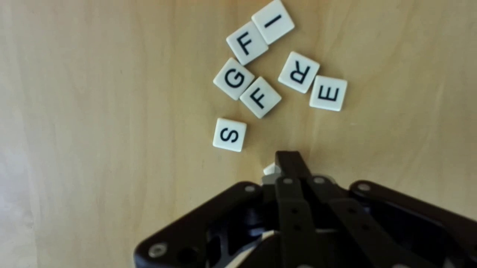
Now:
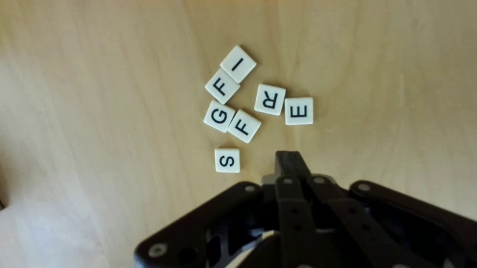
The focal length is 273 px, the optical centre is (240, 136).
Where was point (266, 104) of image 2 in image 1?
[293, 76]
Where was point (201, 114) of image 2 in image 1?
[212, 72]
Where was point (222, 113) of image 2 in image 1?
[239, 75]
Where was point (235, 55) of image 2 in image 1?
[273, 9]
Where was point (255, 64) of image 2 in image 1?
[292, 26]
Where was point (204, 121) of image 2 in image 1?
[214, 81]
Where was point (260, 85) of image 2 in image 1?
[292, 53]
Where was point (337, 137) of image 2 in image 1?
[360, 132]
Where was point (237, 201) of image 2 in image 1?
on the gripper
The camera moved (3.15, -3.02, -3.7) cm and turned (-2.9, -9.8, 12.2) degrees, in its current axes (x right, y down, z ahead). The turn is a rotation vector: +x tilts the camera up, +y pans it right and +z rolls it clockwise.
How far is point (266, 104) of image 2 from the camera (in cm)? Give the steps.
Match in image 1: (293, 76)
Lens distortion: small
Corrected for the turn = (293, 76) rotated by (2.9, 9.8, -12.2) degrees = (328, 43)
Shift in x = 328 - 266 = 62 px
Pixels from centre = 328 - 240 = 88 px
Depth = (focal length * move right - pixels from centre * move ahead) / shift = (273 * 3.15 - 88 * (-3.7)) / 62 = (859.95 - (-325.6)) / 62 = 1185.55 / 62 = 19.1 cm
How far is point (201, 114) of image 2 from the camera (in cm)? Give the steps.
Match in image 1: (212, 72)
Lens distortion: small
Corrected for the turn = (212, 72) rotated by (2.9, 9.8, -12.2) degrees = (244, 60)
Shift in y = 60 - 114 = -54 px
Pixels from centre = 60 - 136 = -76 px
Depth = (focal length * move down - pixels from centre * move ahead) / shift = (273 * (-3.02) - (-76) * (-3.7)) / (-54) = (-824.46 - 281.2) / (-54) = -1105.66 / (-54) = 20.5 cm
